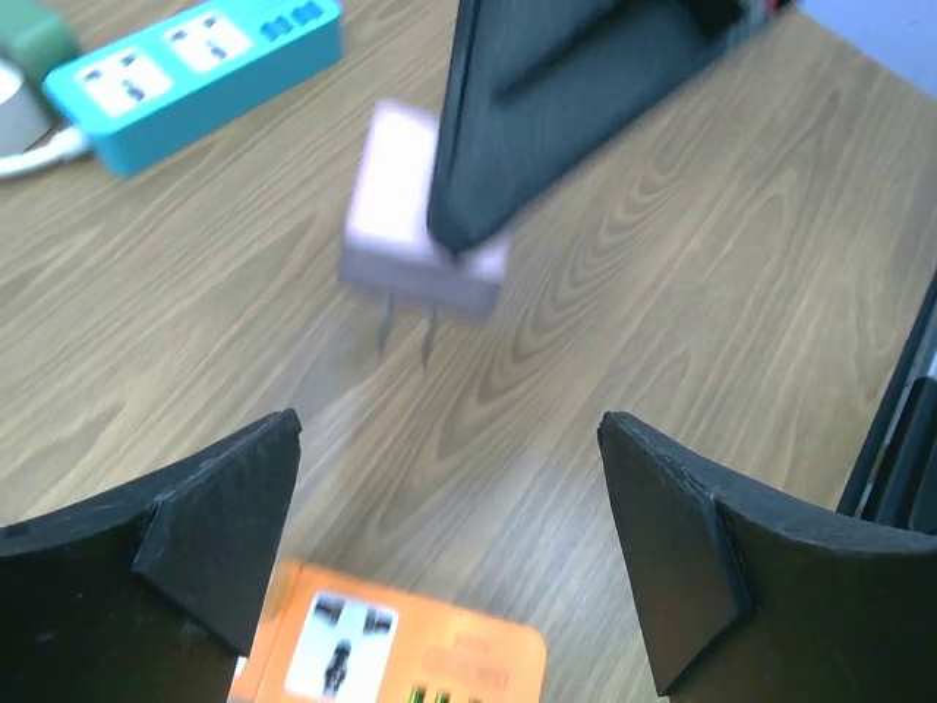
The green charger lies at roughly 0.273 m from the camera.
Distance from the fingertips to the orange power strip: 0.118 m.
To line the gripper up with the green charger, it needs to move 0.203 m to the left.
